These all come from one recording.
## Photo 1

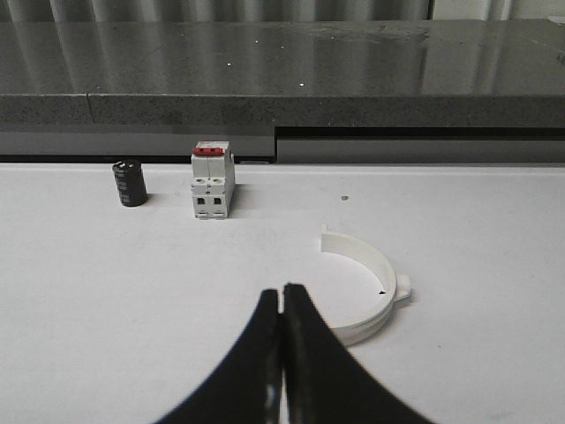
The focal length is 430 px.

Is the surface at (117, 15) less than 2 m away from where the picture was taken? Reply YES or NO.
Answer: YES.
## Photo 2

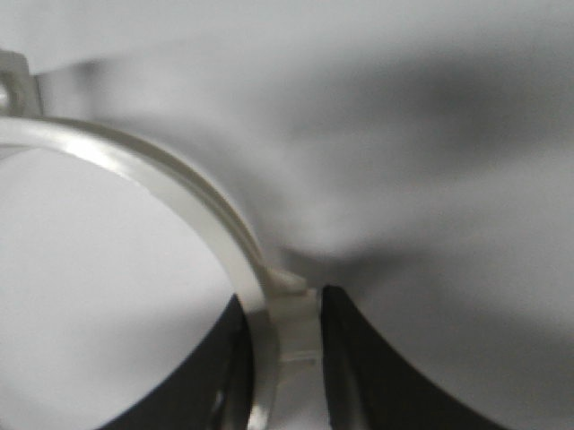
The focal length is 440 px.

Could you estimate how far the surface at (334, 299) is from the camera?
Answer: Its depth is about 0.106 m.
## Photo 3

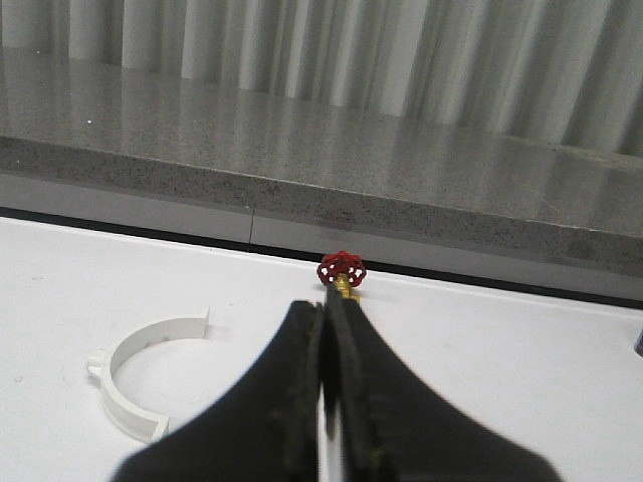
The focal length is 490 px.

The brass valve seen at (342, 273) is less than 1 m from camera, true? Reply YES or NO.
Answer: YES.
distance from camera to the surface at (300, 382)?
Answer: The depth is 0.082 m.
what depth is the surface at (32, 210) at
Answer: Roughly 0.585 m.
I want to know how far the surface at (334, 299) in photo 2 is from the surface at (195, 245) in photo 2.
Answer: Approximately 0.047 m.
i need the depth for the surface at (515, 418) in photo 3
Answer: 0.394 m.
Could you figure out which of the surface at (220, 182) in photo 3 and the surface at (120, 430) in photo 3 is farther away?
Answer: That would be the surface at (220, 182) in photo 3.
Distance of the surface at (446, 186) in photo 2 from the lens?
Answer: 0.120 m from the camera.
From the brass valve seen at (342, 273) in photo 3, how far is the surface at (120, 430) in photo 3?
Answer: My estimate is 0.258 m.
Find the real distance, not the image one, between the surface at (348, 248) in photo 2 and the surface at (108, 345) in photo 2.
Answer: approx 0.080 m
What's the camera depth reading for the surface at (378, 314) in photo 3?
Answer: Close to 0.507 m.
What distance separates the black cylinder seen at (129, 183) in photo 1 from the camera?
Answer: Around 0.479 m.
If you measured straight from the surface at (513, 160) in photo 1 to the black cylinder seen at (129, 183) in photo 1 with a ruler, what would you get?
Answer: That's roughly 0.482 m.
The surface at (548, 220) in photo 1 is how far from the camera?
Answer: The depth is 0.461 m.
